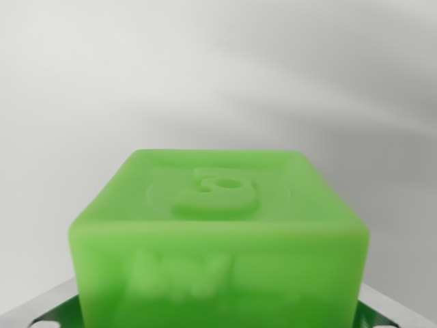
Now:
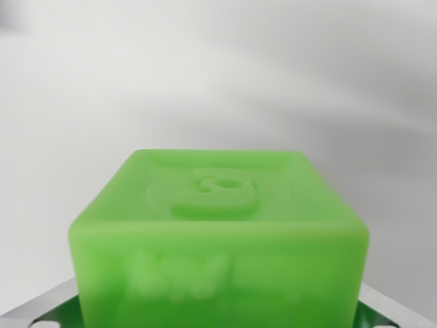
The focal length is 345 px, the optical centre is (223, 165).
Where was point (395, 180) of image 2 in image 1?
[339, 147]
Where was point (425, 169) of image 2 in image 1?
[370, 135]
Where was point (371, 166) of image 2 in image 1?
[313, 132]
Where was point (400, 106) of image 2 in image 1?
[340, 65]
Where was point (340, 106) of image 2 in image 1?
[276, 67]
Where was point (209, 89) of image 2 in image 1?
[136, 49]
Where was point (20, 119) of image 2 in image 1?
out of view
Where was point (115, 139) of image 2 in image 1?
[37, 105]
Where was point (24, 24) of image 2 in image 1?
out of view
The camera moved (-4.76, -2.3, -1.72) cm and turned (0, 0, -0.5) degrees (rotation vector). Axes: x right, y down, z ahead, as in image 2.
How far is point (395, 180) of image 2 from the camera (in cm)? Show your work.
Match in image 1: (339, 147)
Lens distortion: small
Without the rotation = (339, 147) rotated by (0, 0, 0.5) degrees = (339, 148)
Parallax in x = 339 - 395 = -56 px
Pixels from centre = 339 - 223 = 116 px
Depth = (focal length * move right - pixels from centre * move ahead) / parallax = (345 * (-4.76) - 116 * (-1.72)) / (-56) = (-1642.2 - (-199.52)) / (-56) = -1442.68 / (-56) = 25.8 cm
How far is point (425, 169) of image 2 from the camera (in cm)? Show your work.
Match in image 1: (370, 135)
Lens distortion: small
Without the rotation = (370, 135) rotated by (0, 0, 0.5) degrees = (370, 136)
Parallax in x = 370 - 425 = -55 px
Pixels from centre = 370 - 223 = 147 px
Depth = (focal length * move right - pixels from centre * move ahead) / parallax = (345 * (-4.76) - 147 * (-1.72)) / (-55) = (-1642.2 - (-252.84)) / (-55) = -1389.36 / (-55) = 25.3 cm
